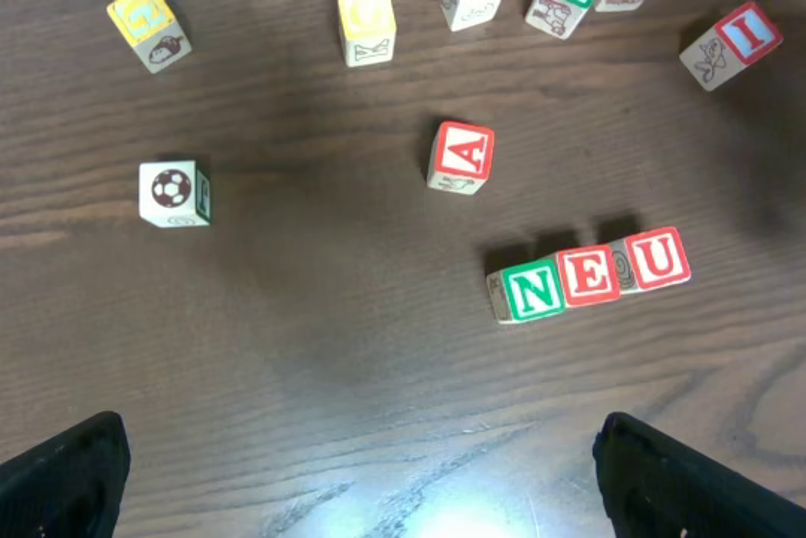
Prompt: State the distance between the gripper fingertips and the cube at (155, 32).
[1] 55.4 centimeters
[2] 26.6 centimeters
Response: [2] 26.6 centimeters

